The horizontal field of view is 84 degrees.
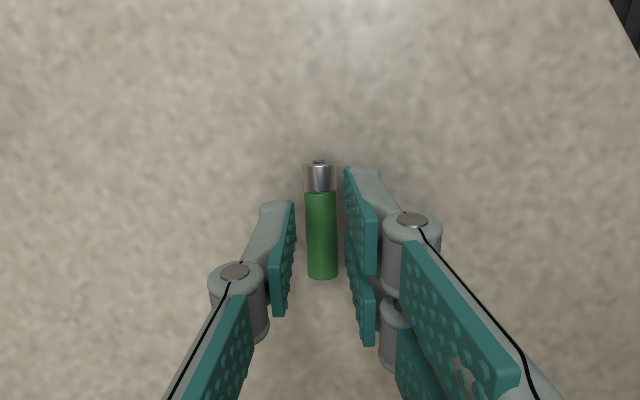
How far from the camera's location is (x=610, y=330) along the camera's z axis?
0.540ft

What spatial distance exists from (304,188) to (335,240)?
0.083ft

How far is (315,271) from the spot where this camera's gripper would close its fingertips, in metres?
0.03

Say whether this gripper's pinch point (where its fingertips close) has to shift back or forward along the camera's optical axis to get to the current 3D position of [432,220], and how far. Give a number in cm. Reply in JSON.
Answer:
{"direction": "back", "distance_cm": 4.0}

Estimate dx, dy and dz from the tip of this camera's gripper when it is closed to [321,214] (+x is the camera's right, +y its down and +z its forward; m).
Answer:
(0.000, -0.009, 0.015)

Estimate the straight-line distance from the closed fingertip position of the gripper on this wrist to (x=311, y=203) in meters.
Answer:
0.02

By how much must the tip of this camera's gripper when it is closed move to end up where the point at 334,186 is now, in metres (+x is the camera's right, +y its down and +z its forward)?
(0.006, -0.020, 0.016)

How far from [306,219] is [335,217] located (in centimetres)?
1.2

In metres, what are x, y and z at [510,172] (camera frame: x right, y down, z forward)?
(0.082, -0.012, 0.154)

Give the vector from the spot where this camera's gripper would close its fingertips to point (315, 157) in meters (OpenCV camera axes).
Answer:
(-0.002, -0.033, 0.025)

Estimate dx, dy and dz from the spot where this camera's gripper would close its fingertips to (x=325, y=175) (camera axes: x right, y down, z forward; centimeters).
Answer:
(0.2, -2.4, 1.3)

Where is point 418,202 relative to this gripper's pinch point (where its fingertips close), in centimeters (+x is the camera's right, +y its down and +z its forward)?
(4.3, -1.3, 2.7)

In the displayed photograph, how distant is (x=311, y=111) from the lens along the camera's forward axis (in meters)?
0.15

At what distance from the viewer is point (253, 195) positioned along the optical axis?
0.16 meters

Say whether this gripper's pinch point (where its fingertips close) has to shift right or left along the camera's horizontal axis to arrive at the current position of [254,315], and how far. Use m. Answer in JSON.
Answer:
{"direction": "left", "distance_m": 0.017}

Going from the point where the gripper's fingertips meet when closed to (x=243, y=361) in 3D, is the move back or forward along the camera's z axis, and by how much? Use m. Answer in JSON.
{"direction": "back", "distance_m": 0.047}

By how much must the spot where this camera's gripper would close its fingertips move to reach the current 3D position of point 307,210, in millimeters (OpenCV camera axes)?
(-5, -10, 17)

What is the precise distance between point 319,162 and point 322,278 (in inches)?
1.89

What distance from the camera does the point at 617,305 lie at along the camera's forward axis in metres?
0.16

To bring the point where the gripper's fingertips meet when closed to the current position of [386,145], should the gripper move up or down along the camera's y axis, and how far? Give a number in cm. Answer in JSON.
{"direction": "up", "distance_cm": 3.8}
